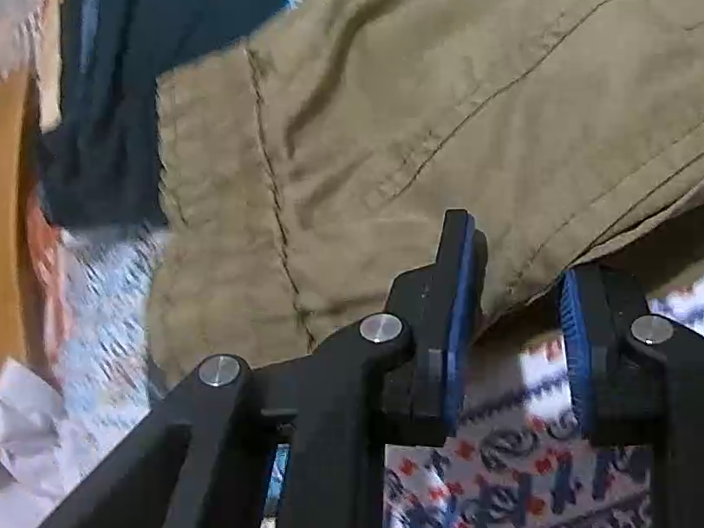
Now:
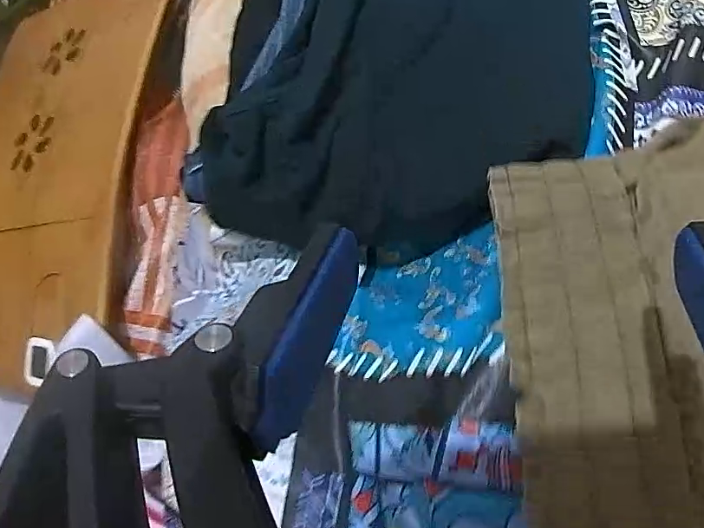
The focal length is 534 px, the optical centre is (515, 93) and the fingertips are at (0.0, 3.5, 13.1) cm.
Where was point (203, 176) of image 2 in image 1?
[45, 194]
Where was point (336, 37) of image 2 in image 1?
[112, 54]
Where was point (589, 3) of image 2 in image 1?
out of view
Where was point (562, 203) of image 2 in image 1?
[208, 86]
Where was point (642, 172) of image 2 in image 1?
[266, 38]
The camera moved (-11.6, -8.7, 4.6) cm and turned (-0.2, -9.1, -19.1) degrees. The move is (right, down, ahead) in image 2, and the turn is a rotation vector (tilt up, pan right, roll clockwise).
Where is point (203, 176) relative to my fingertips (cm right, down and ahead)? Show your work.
Match in image 1: (45, 194)
Lens distortion: too large to triangulate
Depth by eye ≈ 27.4 cm
Right of the camera ≈ -18.4 cm
Down from the camera ≈ 4.9 cm
From the fingertips = (right, down, depth) - fingertips = (-18.4, 4.9, 27.4) - (0.0, 3.5, 13.1) = (-18.4, 1.4, 14.3) cm
Between the fingers? no
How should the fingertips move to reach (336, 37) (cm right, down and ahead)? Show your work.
Match in image 1: (112, 54)
Lens distortion: too large to triangulate
Depth by eye ≈ 31.7 cm
Right of the camera ≈ -11.0 cm
Down from the camera ≈ -3.5 cm
From the fingertips = (right, down, depth) - fingertips = (-11.0, -3.5, 31.7) - (0.0, 3.5, 13.1) = (-11.0, -7.0, 18.6) cm
Between the fingers? no
